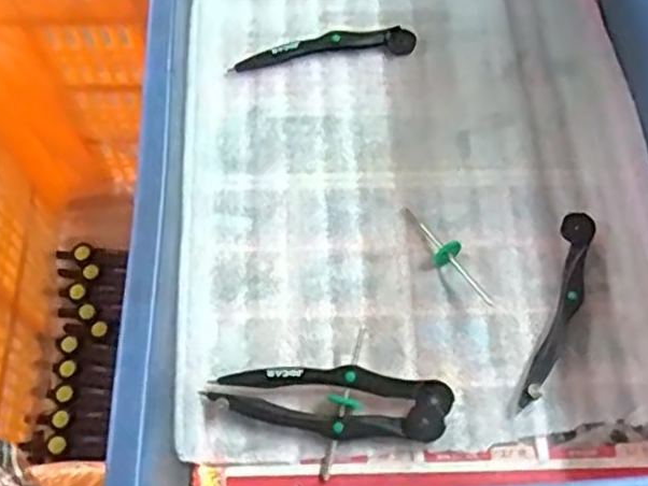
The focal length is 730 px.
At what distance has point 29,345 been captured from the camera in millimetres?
617

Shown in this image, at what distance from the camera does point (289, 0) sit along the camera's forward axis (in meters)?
0.481

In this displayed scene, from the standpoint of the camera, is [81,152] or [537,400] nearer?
[537,400]

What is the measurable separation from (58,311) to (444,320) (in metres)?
0.395

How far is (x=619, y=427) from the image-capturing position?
35.5cm

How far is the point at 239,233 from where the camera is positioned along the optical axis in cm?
40.0

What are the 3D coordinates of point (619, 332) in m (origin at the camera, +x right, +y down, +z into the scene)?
(0.152, 0.046, 0.376)

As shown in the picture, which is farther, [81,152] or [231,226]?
[81,152]

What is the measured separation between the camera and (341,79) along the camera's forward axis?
0.448 m

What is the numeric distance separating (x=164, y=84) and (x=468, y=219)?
6.98 inches

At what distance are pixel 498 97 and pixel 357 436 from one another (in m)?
0.224

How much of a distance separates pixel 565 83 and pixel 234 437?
0.291 metres

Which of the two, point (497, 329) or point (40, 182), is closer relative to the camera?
point (497, 329)

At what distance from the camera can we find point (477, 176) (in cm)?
41.7

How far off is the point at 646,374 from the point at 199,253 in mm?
235

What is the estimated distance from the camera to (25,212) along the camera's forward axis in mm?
618

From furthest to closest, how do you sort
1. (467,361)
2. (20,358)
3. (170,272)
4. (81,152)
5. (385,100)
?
(81,152) → (20,358) → (385,100) → (467,361) → (170,272)

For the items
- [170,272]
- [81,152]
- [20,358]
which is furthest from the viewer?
[81,152]

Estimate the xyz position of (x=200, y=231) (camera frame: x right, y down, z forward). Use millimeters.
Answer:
(-66, -6, 388)

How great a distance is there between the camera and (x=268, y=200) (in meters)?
0.410

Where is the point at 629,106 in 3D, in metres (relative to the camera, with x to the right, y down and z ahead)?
(0.184, -0.082, 0.438)

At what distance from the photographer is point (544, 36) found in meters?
0.469

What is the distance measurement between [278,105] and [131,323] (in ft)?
0.618
